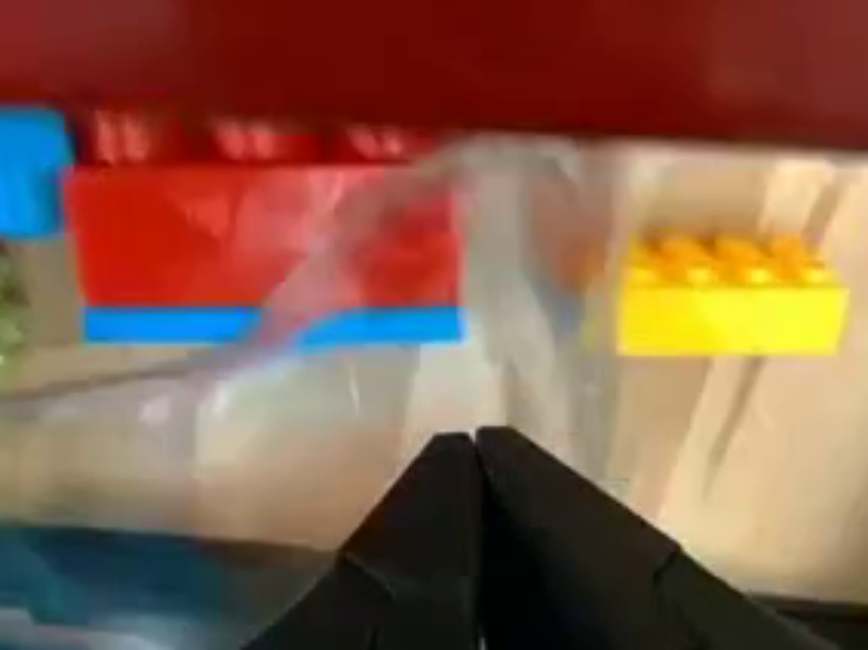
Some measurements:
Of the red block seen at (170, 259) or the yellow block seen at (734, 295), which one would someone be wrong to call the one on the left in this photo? the yellow block
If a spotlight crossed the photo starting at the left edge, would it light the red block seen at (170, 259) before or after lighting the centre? before
